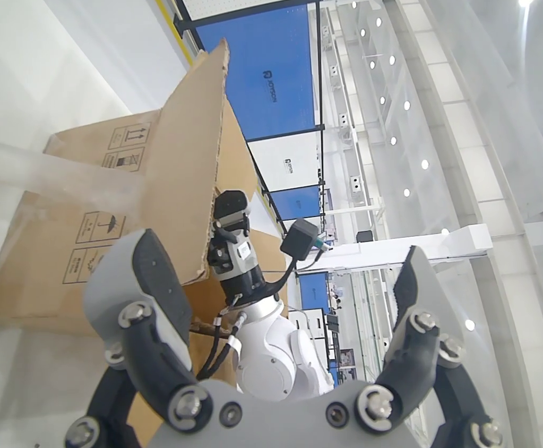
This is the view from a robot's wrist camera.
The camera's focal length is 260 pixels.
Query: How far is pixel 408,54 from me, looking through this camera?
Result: approximately 5.534 m
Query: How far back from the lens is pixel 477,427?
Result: approximately 0.056 m
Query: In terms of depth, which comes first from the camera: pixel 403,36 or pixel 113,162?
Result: pixel 113,162
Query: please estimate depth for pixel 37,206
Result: approximately 0.281 m
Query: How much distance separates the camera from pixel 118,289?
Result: approximately 0.083 m
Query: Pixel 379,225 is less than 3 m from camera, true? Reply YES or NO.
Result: NO
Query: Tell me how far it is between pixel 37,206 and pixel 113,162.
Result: approximately 0.099 m
